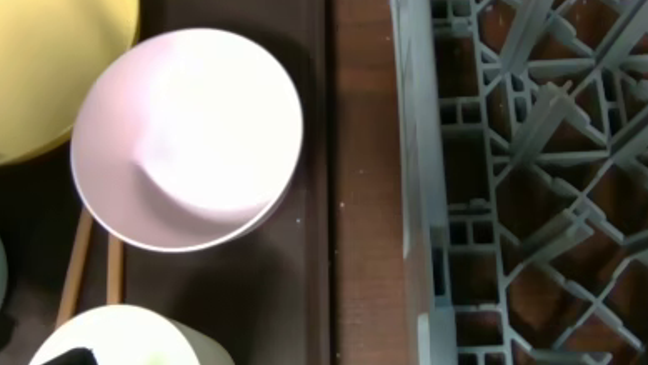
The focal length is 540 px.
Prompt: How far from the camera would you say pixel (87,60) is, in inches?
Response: Approximately 13.7 inches

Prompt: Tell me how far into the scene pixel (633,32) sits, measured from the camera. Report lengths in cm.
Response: Approximately 25.9 centimetres

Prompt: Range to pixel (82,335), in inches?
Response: Approximately 8.4 inches

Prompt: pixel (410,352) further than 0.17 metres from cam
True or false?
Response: True

